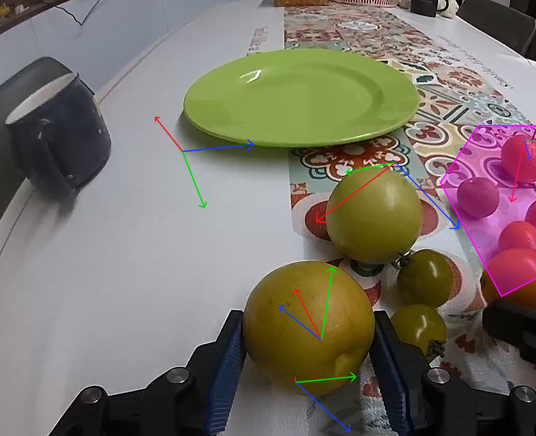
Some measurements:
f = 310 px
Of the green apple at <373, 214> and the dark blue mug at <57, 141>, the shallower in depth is the green apple.
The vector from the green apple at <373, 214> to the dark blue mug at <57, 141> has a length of 23.1 cm.
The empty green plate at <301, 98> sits 27.6 cm from the camera.
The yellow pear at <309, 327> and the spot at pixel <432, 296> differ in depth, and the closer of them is the yellow pear at <309, 327>.
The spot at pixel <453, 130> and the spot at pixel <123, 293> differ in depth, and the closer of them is the spot at pixel <123, 293>.
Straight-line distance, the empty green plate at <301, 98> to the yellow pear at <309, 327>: 24.0 cm.
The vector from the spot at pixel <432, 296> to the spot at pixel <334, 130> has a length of 14.5 cm.
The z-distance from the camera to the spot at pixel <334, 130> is 22.0 cm.
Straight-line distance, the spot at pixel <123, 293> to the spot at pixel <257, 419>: 10.2 cm.
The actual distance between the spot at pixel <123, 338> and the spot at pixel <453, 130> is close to 30.0 cm.
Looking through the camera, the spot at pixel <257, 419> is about 10.9 cm away.
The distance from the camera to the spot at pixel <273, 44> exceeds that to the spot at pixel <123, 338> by 29.5 cm.
